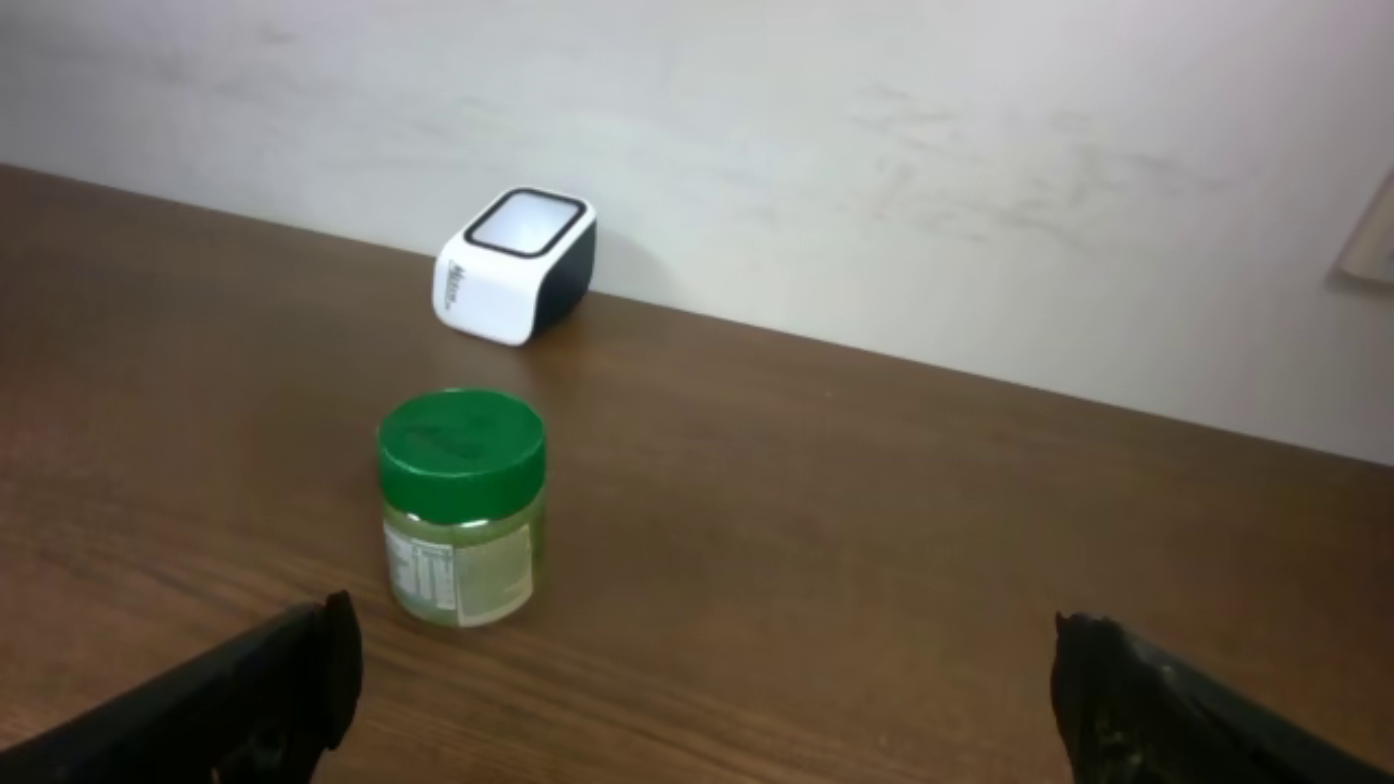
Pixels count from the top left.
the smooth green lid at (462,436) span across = 6.1 centimeters.
